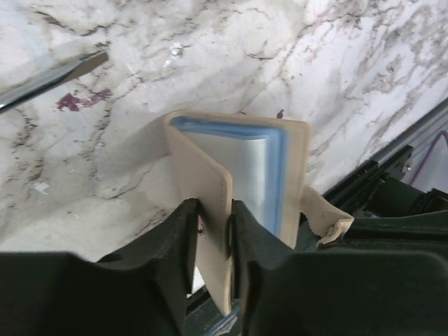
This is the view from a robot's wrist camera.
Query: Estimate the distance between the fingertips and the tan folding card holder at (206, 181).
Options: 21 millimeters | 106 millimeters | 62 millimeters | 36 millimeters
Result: 21 millimeters
